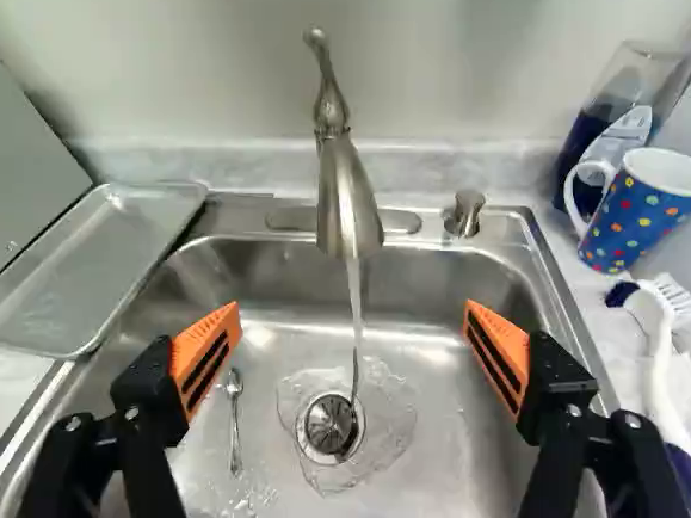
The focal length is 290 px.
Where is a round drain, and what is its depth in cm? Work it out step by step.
Pixel: (332, 427)
Edges: (296, 429), (364, 429)
Size in pixels = 364 - 296 = 68 px
Real size ≈ 11.3 cm
Depth = focal length * real size / size in pixels = 290 * 11.3 / 68 = 48.2 cm
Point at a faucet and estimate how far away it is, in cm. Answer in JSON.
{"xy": [351, 232], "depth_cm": 21.1}
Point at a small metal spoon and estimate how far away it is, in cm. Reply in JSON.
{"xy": [234, 386], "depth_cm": 51.0}
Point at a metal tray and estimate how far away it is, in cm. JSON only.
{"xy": [50, 306], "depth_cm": 39.5}
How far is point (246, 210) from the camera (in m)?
0.519
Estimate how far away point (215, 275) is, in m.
0.510
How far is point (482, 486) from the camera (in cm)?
40.3
